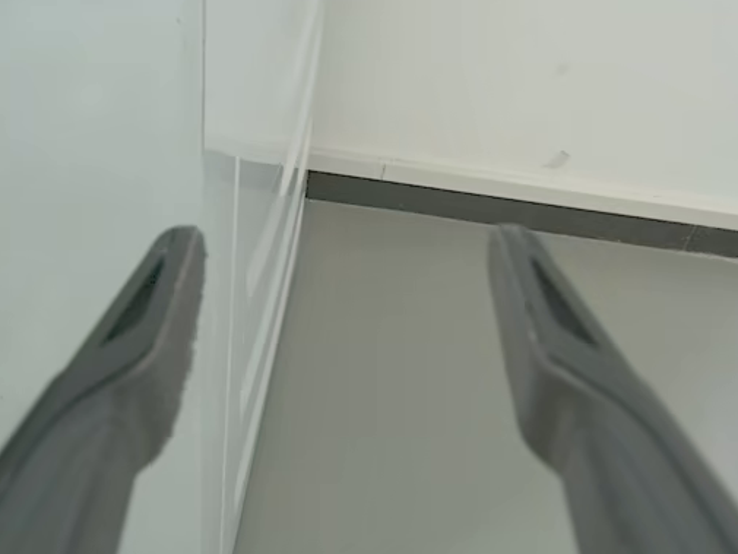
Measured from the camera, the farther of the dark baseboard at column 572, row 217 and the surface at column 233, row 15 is the dark baseboard at column 572, row 217.
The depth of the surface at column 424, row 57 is 811 mm.
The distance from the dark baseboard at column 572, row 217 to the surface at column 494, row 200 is 100 mm.
